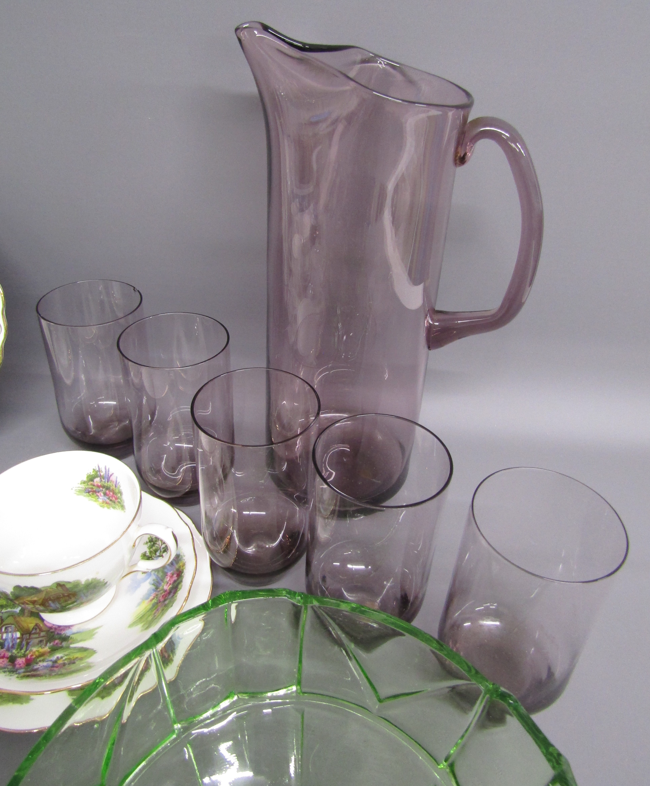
Give me the width of the tall amethyst glass pitcher, please. (in millimeters) Digits only.
=> 187
I need the width of the pitcher's curved handle at pixel 528,240. (in millimeters) Digits only.
=> 60
In this picture, how far from the camera is the tall amethyst glass pitcher? (in millimeters) Digits only.
=> 422
